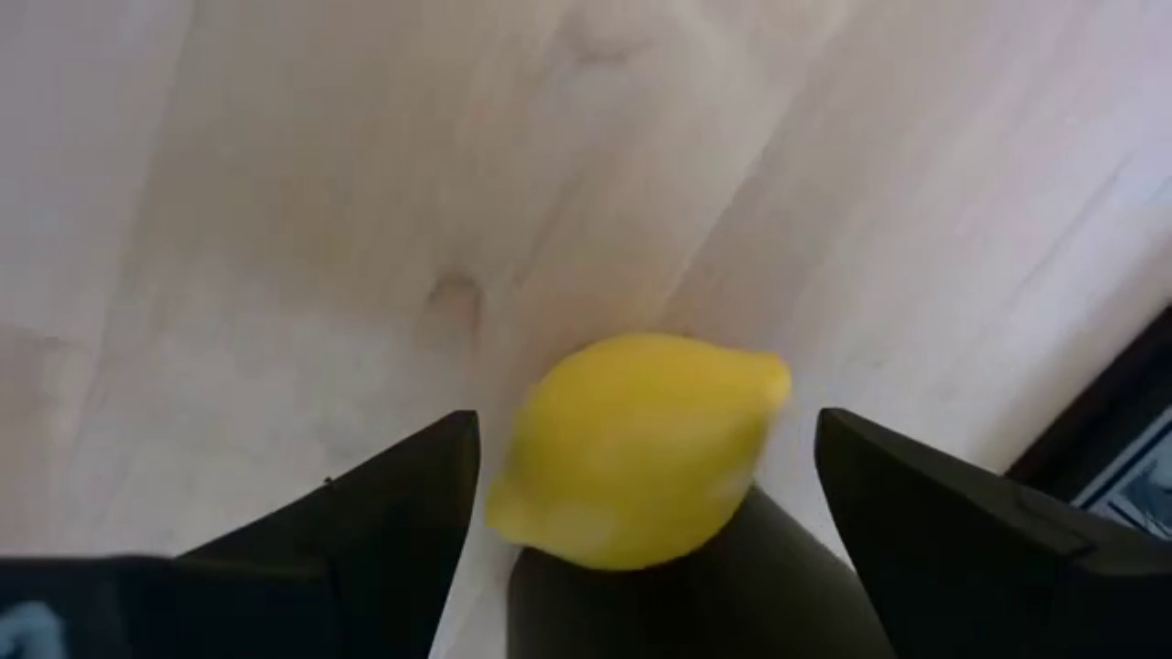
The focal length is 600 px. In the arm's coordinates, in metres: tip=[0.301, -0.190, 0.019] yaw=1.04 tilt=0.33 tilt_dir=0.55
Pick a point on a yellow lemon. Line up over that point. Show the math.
Yellow lemon: at (641, 431)
Going straight down, the gripper lands at: (646, 437)
Error right in the picture ≈ -0.004 m
Error up in the picture ≈ 0.006 m
Picture right, in the arm's axes = (cos(yaw), sin(yaw)) = (cos(1.04), sin(1.04)) = (0.506, 0.862)
Picture up, in the arm's axes = (-sin(yaw), cos(yaw)) = (-0.862, 0.506)
Move = error right × picture right + error up × picture up = -0.004 × (0.506, 0.862) + 0.006 × (-0.862, 0.506) = (-0.007, 0.000) m
Goal = tip + move = (0.301, -0.190) + (-0.007, 0.000) = (0.294, -0.190) m
Distance to move = √((-0.007)² + 0.000²) = 0.007 m
Lined up before moving (within 0.02 m)? 0.007 < 0.02, so yes
